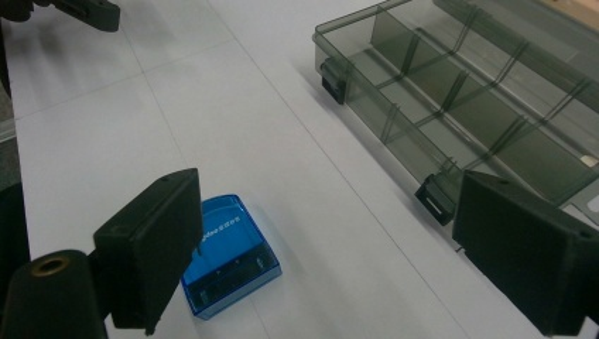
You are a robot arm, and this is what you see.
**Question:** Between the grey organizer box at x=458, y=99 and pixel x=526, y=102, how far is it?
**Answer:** 72 millimeters

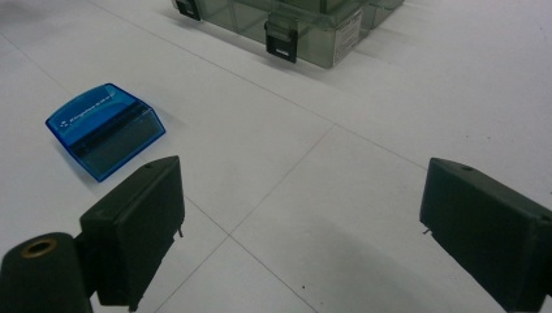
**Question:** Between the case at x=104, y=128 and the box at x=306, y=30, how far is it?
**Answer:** 142 millimeters

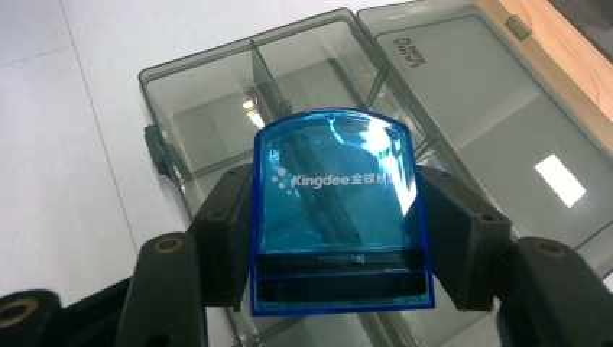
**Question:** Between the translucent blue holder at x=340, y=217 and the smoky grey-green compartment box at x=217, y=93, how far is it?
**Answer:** 161 millimeters

